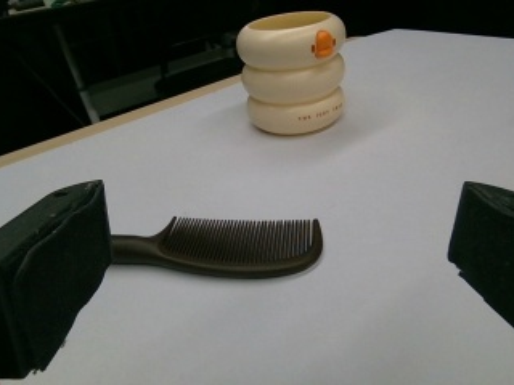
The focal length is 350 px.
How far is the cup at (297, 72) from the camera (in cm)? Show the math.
Real size ~ 9.6 cm
Edges: (241, 72), (342, 72)
Size in pixels = 342 - 241 = 101 px
Depth = focal length * real size / size in pixels = 350 * 9.6 / 101 = 33.3 cm
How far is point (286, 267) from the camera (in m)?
0.21
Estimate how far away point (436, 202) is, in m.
0.24
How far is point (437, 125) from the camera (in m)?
0.33
